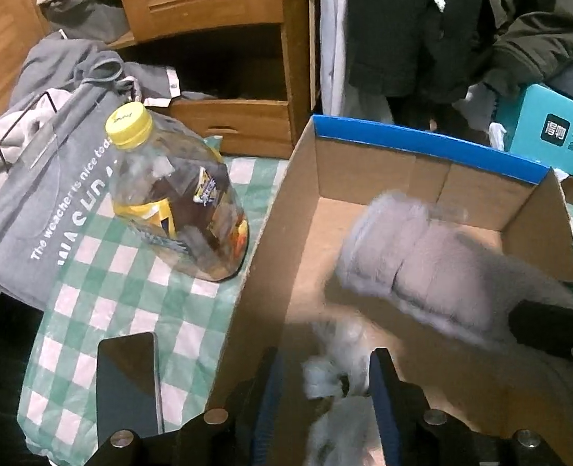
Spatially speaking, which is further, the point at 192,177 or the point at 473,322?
the point at 192,177

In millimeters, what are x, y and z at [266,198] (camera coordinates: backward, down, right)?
(-359, -39, -22)

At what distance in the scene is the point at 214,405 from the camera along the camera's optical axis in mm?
152

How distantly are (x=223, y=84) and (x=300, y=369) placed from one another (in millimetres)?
916

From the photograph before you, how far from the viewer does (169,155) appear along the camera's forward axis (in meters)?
0.201

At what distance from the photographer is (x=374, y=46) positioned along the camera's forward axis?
1.451 ft

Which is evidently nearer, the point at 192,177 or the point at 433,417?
the point at 433,417

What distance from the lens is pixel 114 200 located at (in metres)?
0.217

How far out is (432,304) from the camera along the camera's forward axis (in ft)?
0.431

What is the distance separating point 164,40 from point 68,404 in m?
0.898

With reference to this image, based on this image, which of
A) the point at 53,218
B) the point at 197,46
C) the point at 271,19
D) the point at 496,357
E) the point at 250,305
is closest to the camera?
the point at 496,357

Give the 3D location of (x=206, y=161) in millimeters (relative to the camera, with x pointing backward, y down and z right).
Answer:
(-221, -52, -58)

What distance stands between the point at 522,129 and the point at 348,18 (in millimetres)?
340

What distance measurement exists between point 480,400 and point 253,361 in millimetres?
197

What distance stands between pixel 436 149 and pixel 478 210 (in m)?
0.091

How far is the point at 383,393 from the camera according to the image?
85 millimetres

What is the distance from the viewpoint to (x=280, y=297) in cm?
25.8

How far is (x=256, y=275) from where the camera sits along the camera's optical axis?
0.198m

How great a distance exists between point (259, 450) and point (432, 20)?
58.5 cm

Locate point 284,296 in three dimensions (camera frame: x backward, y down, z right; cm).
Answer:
(-27.0, 5.4, -0.2)

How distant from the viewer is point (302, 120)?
765mm

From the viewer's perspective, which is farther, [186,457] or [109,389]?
[109,389]

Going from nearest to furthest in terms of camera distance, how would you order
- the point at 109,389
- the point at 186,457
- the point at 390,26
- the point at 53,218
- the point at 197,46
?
the point at 186,457 < the point at 109,389 < the point at 53,218 < the point at 390,26 < the point at 197,46
